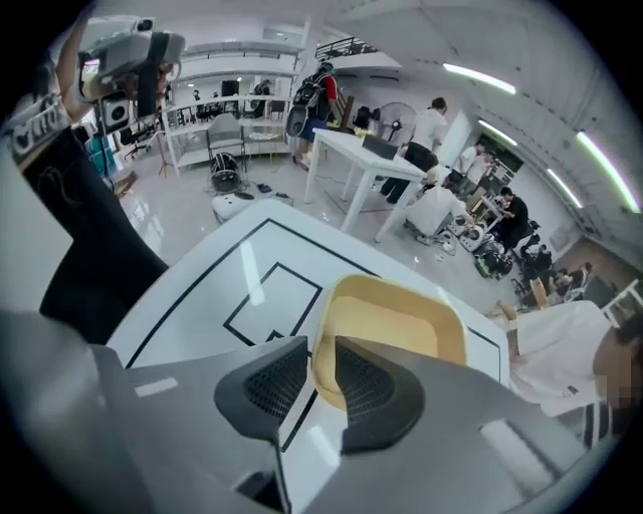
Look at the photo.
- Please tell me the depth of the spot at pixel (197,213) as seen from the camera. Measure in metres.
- The camera is 1.303 metres from the spot at pixel (197,213).
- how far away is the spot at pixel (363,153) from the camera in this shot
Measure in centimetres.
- Close to 81.4 centimetres.
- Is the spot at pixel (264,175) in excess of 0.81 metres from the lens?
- yes
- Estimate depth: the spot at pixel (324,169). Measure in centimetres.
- 240.2 centimetres from the camera.
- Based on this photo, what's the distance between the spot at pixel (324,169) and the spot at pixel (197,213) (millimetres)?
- Just about 2049 millimetres.
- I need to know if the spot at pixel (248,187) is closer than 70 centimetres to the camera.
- no
